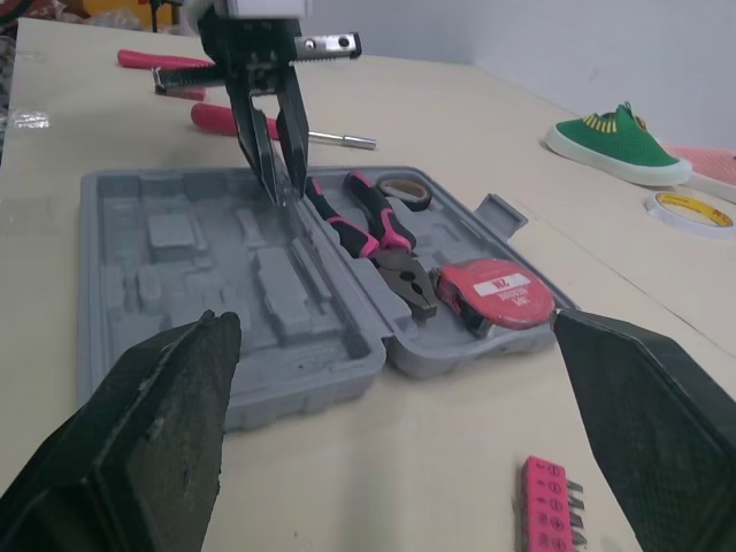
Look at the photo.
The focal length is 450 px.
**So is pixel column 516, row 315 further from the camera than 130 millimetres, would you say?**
Yes.

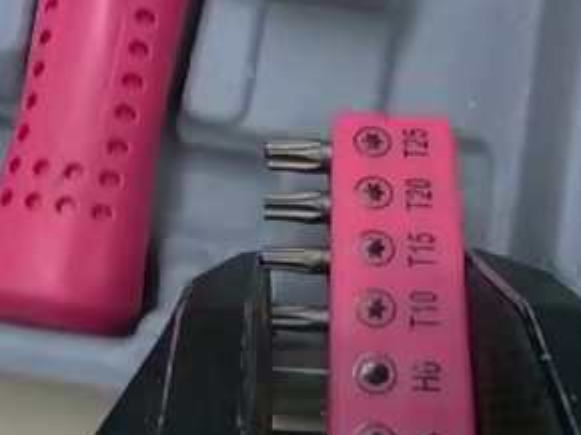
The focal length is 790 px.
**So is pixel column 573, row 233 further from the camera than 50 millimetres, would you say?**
Yes.

